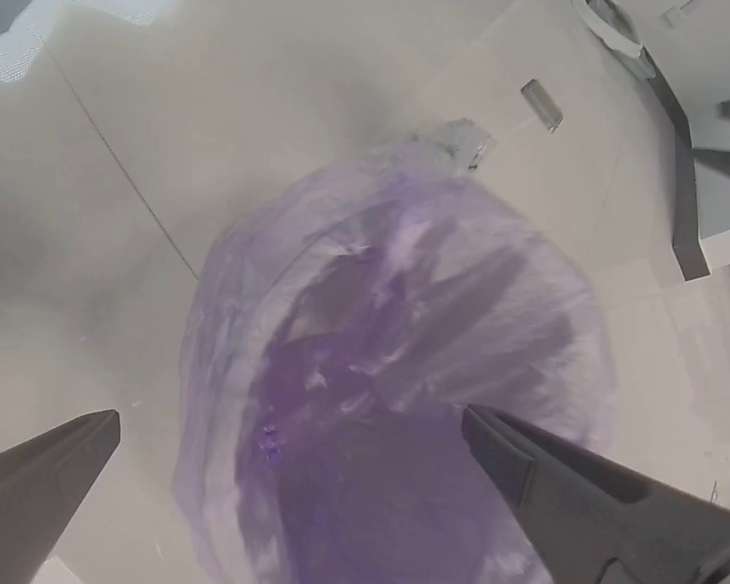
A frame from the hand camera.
(1) The spot at (468, 113) and the spot at (98, 231): which one is nearer to the camera?
Solution: The spot at (98, 231) is nearer the lens.
(2) The spot at (545, 151) and the spot at (151, 367): which one is nearer to the camera?
Solution: The spot at (151, 367) is nearer the lens.
(3) Camera distance of the spot at (127, 383), in cm? Round it.
Solution: Somewhere near 32 centimetres.
(4) What distance is there between the spot at (545, 151) and the spot at (468, 113), in cm? Round it.
Solution: Just about 21 centimetres.
(5) Tell me how far into the scene the spot at (28, 70) sits, measured from the camera. Report lengths in cm. Round it.
Solution: I'd say 29 centimetres.
(6) What's the depth of the spot at (17, 346) in this frame, in cm? Round it.
Solution: Estimated at 27 centimetres.
